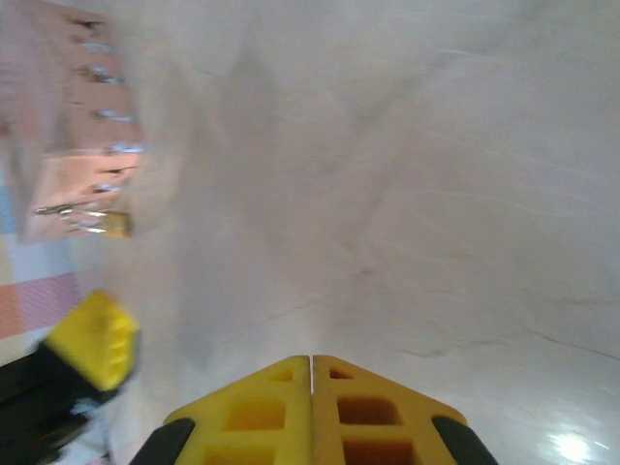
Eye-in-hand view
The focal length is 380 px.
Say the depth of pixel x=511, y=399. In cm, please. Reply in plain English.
Pixel x=511, y=399 is at a depth of 16.5 centimetres.
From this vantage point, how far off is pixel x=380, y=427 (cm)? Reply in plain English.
Measured from the camera, pixel x=380, y=427 is 6.0 centimetres away.
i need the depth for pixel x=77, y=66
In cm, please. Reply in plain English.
Pixel x=77, y=66 appears at a camera distance of 36.9 centimetres.
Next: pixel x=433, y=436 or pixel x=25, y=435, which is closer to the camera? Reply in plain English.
In the depth comparison of pixel x=433, y=436 and pixel x=25, y=435, the closer one is pixel x=433, y=436.
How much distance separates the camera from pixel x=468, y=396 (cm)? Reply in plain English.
The depth at pixel x=468, y=396 is 17.9 centimetres.
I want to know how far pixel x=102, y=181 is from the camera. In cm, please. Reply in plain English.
Measured from the camera, pixel x=102, y=181 is 40.5 centimetres away.
